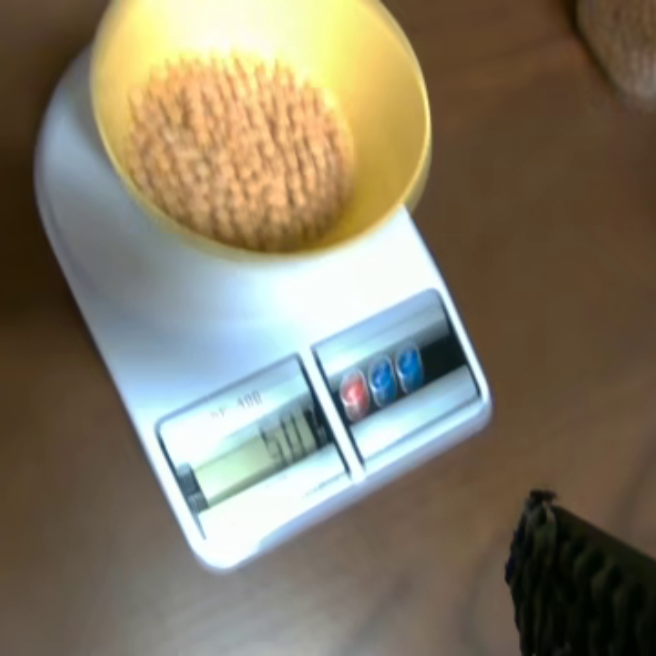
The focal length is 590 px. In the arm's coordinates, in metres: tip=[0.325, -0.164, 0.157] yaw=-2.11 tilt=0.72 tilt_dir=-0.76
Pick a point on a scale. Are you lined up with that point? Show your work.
Scale: at (296, 367)
Where the gripper would land, going straight down: (170, 501)
Offset right in the picture ~ 0.050 m
Offset up in the picture ~ 0.054 m
Picture right, in the arm's axes = (cos(yaw), sin(yaw)) = (cos(-2.11), sin(-2.11)) = (-0.513, -0.858)
Picture up, in the arm's axes = (-sin(yaw), cos(yaw)) = (0.858, -0.513)
Move = offset right * picture right + offset up * picture up = 0.050 * (-0.513, -0.858) + 0.054 * (0.858, -0.513) = (0.021, -0.071) m
Target = tip + move = (0.325, -0.164) + (0.021, -0.071) = (0.346, -0.235) m
Distance to move = sqrt(0.021**2 + (-0.071)**2) = 0.074 m
Lined up (within 0.02 m)? 0.074 >= 0.02, so no
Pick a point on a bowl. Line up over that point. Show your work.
Bowl: at (336, 37)
Where the gripper would land, going straight down: (170, 501)
Offset right in the picture ~ 0.054 m
Offset up in the picture ~ 0.177 m
Picture right, in the arm's axes = (cos(yaw), sin(yaw)) = (cos(-2.11), sin(-2.11)) = (-0.513, -0.858)
Picture up, in the arm's axes = (-sin(yaw), cos(yaw)) = (0.858, -0.513)
Move = offset right * picture right + offset up * picture up = 0.054 * (-0.513, -0.858) + 0.177 * (0.858, -0.513) = (0.124, -0.137) m
Target = tip + move = (0.325, -0.164) + (0.124, -0.137) = (0.449, -0.301) m
Distance to move = sqrt(0.124**2 + (-0.137)**2) = 0.185 m
Lined up already (within 0.02 m)? 0.185 >= 0.02, so no
